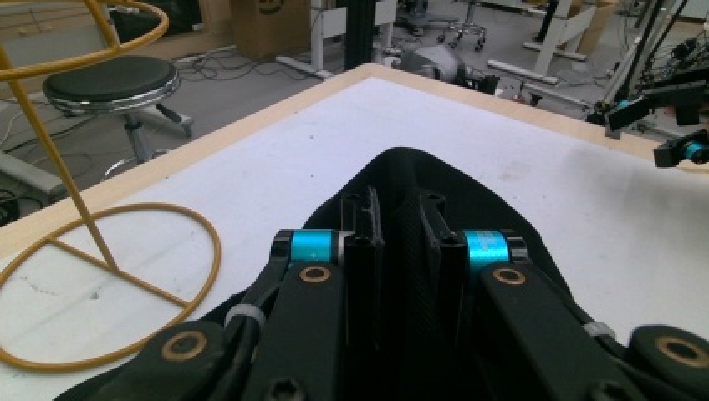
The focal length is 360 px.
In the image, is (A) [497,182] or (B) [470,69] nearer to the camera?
(A) [497,182]

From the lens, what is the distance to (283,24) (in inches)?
99.10

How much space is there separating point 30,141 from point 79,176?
43.1 centimetres

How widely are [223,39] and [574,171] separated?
2861mm

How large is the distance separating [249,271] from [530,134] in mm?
418

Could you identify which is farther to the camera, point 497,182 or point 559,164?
point 559,164

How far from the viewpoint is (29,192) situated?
1308 mm

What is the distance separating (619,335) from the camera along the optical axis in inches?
10.33

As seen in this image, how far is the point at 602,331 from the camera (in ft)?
0.201

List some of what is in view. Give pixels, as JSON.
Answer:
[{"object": "black hat", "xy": [418, 191]}]

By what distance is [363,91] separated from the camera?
590mm

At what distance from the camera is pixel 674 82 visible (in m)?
0.383

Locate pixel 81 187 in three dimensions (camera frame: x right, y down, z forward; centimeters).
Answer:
(-103.7, -4.8, 136.4)

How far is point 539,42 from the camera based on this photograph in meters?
3.297

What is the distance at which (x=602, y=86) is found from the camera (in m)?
2.481

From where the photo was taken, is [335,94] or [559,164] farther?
[335,94]

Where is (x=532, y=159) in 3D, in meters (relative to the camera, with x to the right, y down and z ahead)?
(0.221, -0.051, 0.448)

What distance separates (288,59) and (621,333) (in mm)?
2589
